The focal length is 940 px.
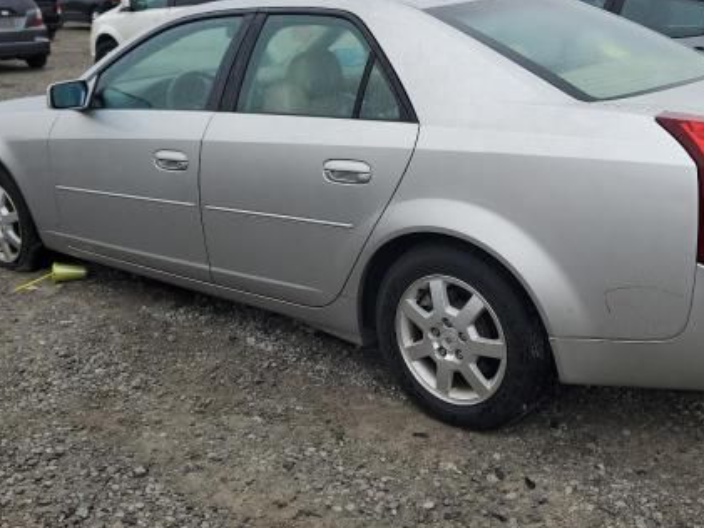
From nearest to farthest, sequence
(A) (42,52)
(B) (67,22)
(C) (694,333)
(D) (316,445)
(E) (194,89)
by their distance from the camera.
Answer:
(C) (694,333)
(D) (316,445)
(E) (194,89)
(A) (42,52)
(B) (67,22)

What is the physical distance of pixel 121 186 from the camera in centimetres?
440

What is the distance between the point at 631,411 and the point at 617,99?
46.8 inches

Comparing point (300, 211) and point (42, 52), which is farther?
point (42, 52)

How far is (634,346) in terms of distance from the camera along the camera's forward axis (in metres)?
2.90

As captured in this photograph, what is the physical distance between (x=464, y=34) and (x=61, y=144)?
231 cm

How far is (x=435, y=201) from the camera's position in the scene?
3.17 m

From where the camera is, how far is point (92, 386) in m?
3.99

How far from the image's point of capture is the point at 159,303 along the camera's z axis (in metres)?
4.87

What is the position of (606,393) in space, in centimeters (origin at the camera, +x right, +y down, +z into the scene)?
(99, 50, 362)

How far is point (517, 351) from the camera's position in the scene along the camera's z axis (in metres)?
3.11

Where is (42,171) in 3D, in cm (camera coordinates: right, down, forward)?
(-157, -48, 490)

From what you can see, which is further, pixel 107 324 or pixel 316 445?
pixel 107 324

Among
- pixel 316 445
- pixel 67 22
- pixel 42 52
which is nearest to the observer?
pixel 316 445

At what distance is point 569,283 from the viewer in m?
2.92

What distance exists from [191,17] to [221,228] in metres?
1.05

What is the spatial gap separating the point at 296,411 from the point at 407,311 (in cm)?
63

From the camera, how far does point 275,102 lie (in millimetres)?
3829

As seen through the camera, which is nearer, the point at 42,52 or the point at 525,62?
the point at 525,62

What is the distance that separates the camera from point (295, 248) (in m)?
3.70

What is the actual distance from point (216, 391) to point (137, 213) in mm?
992

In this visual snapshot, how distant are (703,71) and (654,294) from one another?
1.26 m

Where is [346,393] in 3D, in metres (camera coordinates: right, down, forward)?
(-0.02, 0.52, 3.80)
